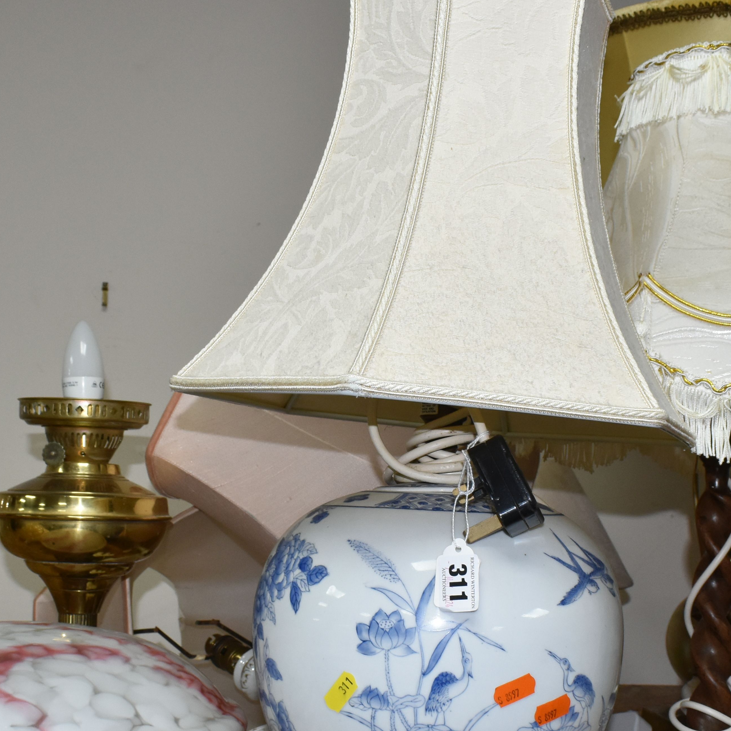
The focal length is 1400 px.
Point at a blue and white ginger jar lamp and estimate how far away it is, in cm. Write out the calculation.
Pixel: (433, 669)
Edges: (254, 602), (601, 730)
Size in pixels = √((601 − 254)² + (730 − 602)²) = 370 px
Real size ≈ 23.9 cm
Depth = focal length × real size / size in pixels = 1400 × 23.9 / 370 = 90.4 cm
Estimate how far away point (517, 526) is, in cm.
90.7
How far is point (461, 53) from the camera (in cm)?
92.6
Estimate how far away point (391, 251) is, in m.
0.879
